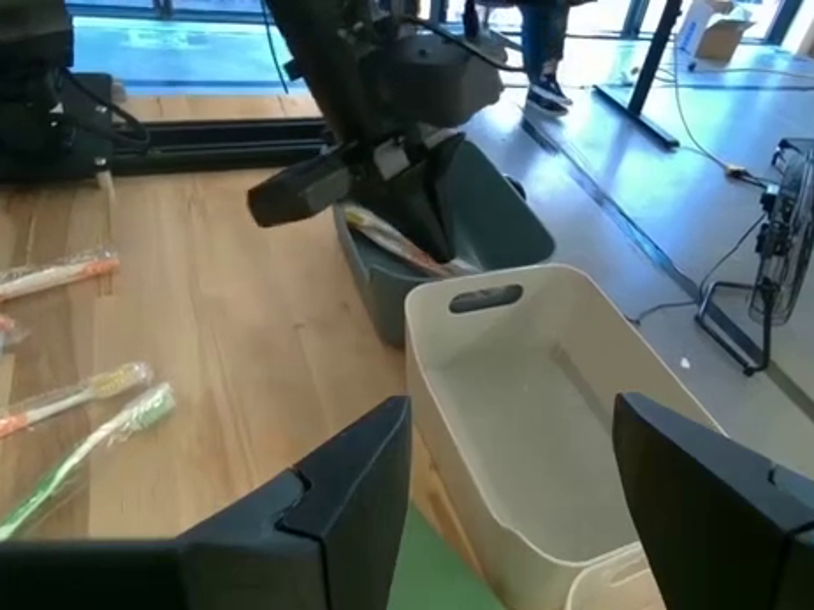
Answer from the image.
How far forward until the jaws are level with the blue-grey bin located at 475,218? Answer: 43.3cm ahead.
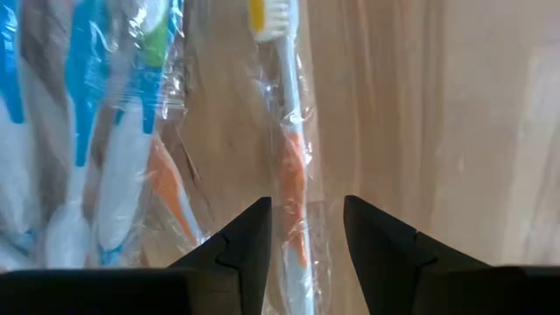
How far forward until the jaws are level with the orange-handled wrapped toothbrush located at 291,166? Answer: 1.7cm ahead.
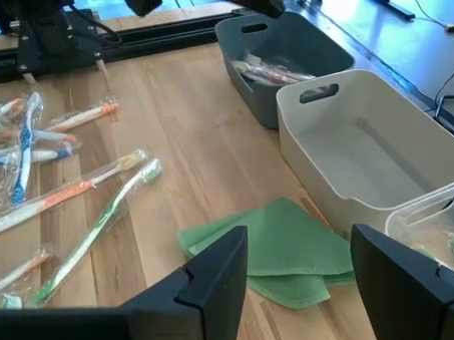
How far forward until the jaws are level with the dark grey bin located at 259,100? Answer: 32.0cm ahead.
